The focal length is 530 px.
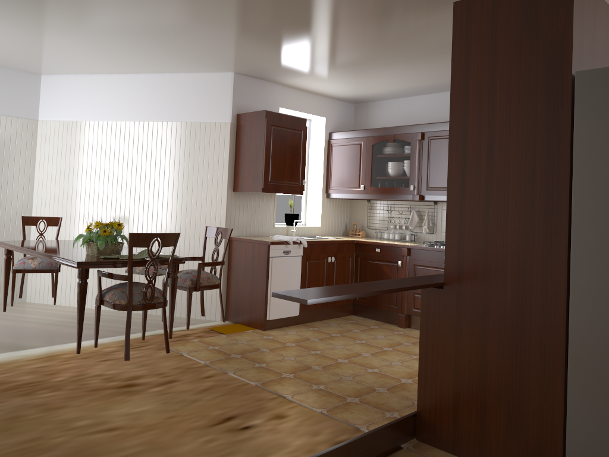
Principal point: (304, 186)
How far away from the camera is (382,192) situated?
220 inches

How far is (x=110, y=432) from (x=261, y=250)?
241 centimetres

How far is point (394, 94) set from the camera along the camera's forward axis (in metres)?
5.91

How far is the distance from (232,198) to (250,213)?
0.94 feet

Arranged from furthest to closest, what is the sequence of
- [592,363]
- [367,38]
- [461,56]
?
1. [367,38]
2. [461,56]
3. [592,363]

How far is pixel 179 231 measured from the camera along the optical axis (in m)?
5.26

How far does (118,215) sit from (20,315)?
1280mm

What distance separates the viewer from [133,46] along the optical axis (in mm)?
4513

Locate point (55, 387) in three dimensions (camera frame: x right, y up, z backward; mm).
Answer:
(-1486, -1201, -3138)

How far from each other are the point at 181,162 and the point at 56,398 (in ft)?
8.97

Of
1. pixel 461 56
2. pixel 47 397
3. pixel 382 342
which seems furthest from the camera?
pixel 382 342

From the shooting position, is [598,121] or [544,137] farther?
[544,137]

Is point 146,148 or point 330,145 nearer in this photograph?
point 146,148

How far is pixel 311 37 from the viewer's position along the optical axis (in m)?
4.06

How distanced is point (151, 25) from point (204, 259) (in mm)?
1875

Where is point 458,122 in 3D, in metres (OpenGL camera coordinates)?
(0.75, 0.31, -2.56)

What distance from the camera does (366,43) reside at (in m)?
4.14

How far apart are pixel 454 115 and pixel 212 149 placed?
312cm

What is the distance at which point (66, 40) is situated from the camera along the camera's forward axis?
4411mm

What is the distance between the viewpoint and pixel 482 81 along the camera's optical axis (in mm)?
2489

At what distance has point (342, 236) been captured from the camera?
6.21 meters

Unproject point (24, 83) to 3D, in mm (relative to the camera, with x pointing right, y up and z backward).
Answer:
(-2986, 1094, -5598)

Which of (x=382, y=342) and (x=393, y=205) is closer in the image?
(x=382, y=342)
